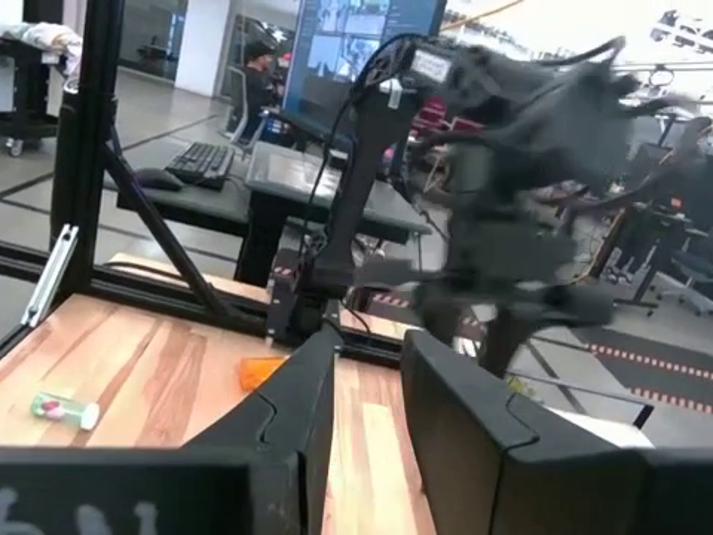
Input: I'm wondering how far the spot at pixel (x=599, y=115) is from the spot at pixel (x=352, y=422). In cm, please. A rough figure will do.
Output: 47 cm
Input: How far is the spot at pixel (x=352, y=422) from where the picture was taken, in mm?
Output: 638 mm
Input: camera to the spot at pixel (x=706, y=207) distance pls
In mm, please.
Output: 4666 mm
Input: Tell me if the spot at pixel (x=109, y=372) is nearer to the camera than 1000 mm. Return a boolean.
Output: true
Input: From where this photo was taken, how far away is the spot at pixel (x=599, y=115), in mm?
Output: 323 mm
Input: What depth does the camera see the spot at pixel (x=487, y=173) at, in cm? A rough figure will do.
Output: 37 cm
